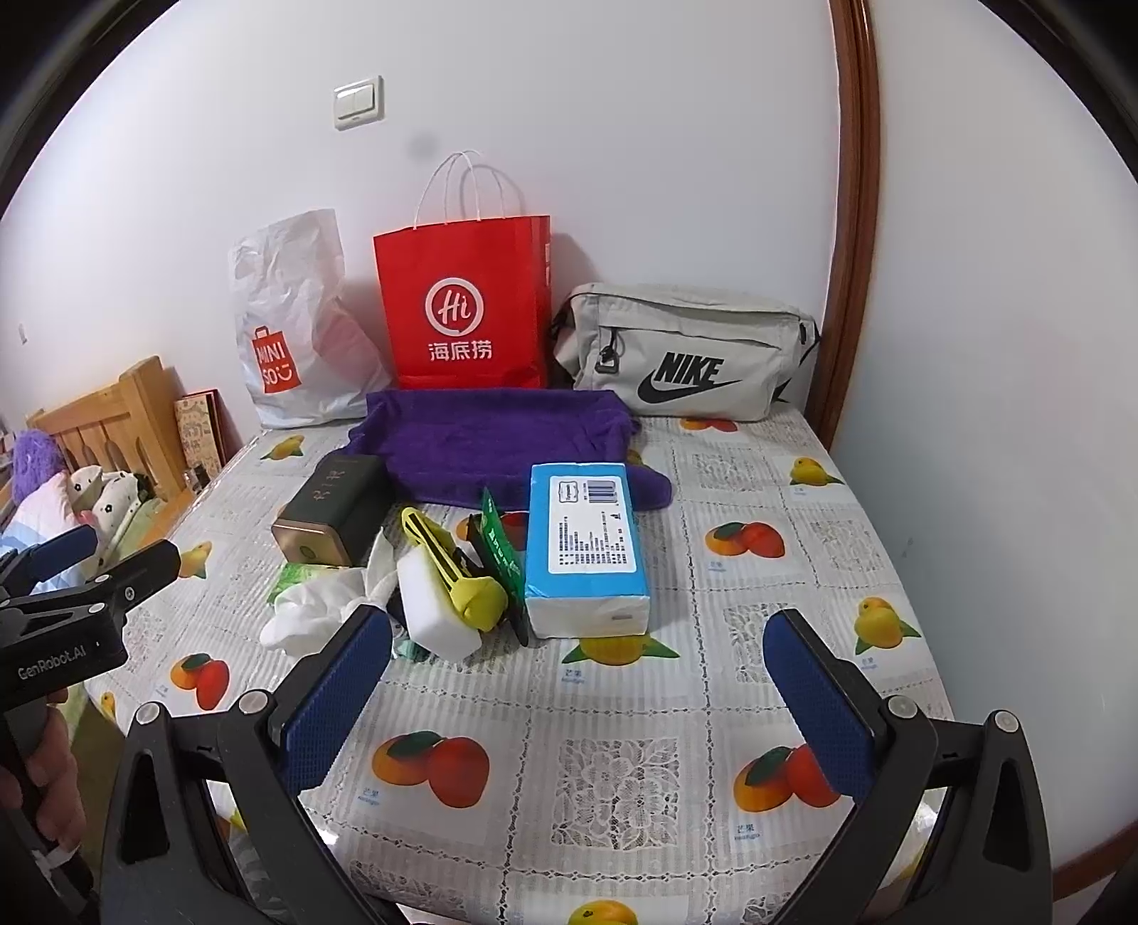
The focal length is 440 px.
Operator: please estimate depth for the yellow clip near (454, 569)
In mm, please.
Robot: 293 mm
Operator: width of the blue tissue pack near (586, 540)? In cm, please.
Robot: 8.6 cm
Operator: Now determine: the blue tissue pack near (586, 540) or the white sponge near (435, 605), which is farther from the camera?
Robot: the blue tissue pack
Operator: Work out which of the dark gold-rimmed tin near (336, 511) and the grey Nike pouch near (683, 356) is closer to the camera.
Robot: the dark gold-rimmed tin
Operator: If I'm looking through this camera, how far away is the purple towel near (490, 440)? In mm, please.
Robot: 557 mm
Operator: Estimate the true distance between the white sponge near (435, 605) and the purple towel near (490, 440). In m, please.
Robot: 0.312 m
